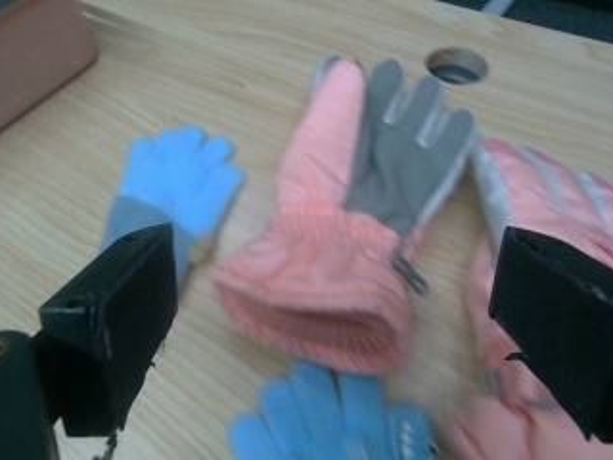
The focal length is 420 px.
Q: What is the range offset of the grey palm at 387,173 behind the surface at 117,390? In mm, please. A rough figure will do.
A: 166 millimetres.
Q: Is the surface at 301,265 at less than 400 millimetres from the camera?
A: Yes.
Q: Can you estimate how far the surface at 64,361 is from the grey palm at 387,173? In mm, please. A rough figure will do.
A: 196 millimetres.
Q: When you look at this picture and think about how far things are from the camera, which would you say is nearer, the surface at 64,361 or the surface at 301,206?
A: The surface at 64,361.
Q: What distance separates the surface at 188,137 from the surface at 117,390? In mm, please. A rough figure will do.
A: 253 millimetres.
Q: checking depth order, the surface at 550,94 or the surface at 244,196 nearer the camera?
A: The surface at 244,196.
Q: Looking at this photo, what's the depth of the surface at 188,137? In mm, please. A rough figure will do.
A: 297 millimetres.
